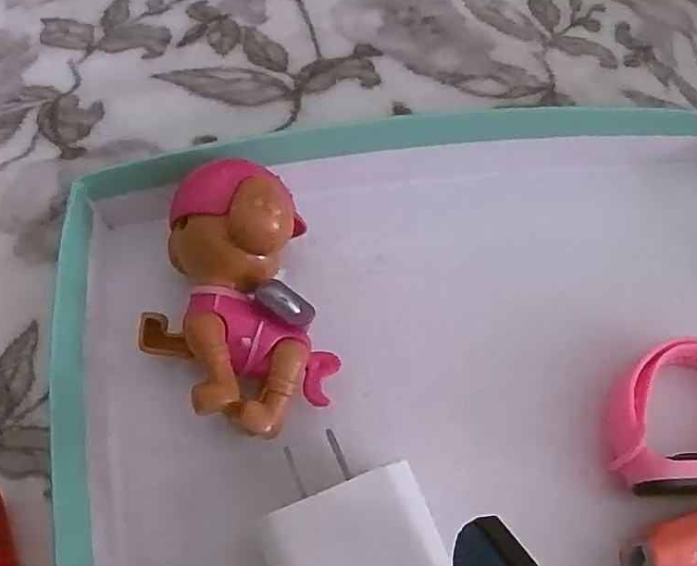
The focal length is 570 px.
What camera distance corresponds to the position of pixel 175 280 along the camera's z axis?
0.178 meters

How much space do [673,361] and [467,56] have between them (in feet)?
0.488

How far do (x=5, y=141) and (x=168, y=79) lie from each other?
0.076m

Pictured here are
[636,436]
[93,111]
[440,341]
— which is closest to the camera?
[636,436]

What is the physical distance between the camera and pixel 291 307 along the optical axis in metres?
0.147

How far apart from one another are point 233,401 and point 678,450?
145 mm

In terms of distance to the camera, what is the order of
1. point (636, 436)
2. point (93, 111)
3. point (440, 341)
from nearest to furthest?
1. point (636, 436)
2. point (440, 341)
3. point (93, 111)

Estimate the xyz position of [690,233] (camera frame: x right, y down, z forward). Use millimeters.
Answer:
(139, -23, 199)

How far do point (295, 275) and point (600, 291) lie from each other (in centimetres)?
10.5

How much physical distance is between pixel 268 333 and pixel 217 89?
122 mm

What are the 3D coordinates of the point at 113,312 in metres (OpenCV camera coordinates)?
(-0.075, 0.009, 0.172)

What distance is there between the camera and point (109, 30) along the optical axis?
24.0 cm

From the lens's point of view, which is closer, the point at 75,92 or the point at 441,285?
the point at 441,285

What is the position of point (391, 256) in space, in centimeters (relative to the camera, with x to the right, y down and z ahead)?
(1.4, -0.9, 18.4)

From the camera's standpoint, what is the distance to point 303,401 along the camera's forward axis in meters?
0.162

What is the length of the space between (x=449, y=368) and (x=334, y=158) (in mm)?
76

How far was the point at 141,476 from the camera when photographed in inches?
5.92

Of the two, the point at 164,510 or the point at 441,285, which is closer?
the point at 164,510

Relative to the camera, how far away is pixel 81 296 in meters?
0.157

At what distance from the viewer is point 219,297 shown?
0.490 ft

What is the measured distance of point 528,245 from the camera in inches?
7.46

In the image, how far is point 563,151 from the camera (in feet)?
0.654

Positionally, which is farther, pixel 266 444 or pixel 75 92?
pixel 75 92
